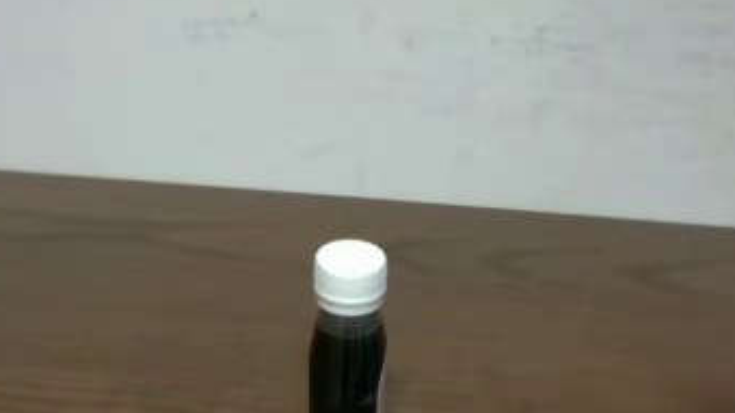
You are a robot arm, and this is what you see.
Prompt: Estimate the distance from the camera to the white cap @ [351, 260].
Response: 281 mm

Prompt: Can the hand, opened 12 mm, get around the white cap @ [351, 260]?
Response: no

